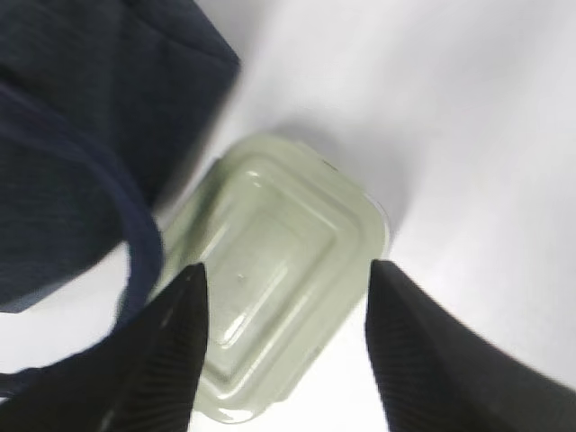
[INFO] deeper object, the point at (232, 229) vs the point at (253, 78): the point at (253, 78)
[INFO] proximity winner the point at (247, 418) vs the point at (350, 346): the point at (247, 418)
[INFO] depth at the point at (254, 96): 0.30 meters
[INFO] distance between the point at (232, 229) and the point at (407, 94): 0.14 meters
